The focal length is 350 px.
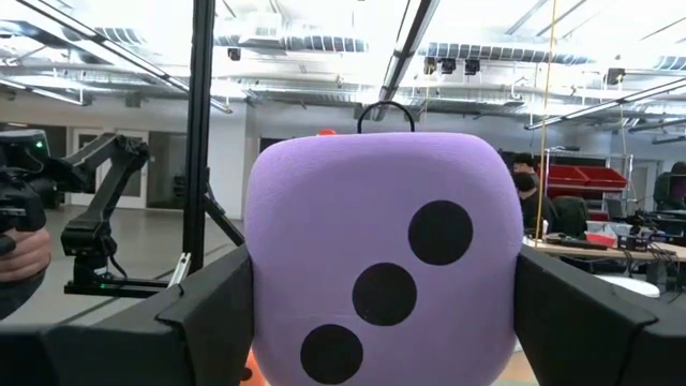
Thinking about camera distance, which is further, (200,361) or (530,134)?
(530,134)

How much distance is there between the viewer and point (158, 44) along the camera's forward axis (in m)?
4.095

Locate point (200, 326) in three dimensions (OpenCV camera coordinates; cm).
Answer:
(-3.0, 2.7, 7.2)

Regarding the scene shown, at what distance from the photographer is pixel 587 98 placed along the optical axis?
15.151 feet

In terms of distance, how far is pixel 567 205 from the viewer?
2.583 metres

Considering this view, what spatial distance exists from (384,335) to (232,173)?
5.497m

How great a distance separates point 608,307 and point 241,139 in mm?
5555

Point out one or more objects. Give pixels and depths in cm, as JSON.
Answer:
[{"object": "held die", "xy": [383, 263], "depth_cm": 9.1}]

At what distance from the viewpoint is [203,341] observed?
0.236 ft

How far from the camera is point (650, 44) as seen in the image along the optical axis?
378.9 cm

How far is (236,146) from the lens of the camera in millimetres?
5307

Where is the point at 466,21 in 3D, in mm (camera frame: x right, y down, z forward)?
(1303, -1867, 3738)

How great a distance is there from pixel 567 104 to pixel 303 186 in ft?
18.522

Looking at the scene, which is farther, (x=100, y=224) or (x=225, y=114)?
(x=225, y=114)

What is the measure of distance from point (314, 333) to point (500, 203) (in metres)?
0.060

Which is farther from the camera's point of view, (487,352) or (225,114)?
(225,114)

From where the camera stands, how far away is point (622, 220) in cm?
253.2

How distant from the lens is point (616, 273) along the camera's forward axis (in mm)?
2201
